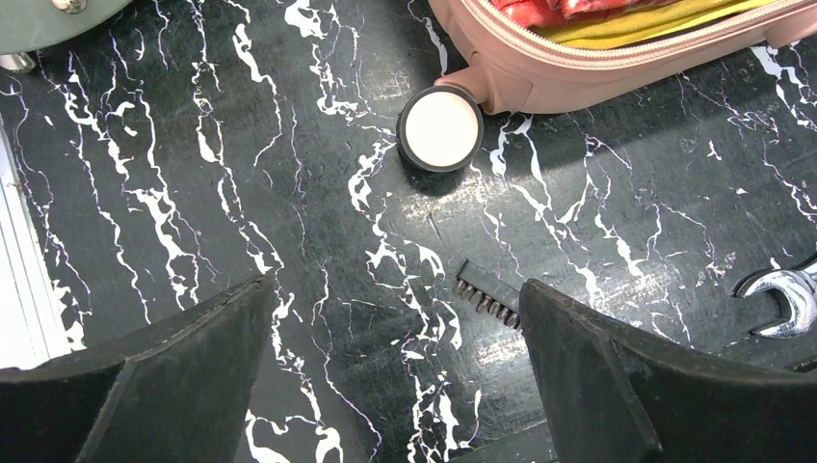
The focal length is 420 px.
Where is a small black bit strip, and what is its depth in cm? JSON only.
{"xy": [481, 288], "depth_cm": 29.6}
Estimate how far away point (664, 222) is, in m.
0.303
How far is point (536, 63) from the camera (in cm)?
20.9
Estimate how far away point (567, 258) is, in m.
0.303
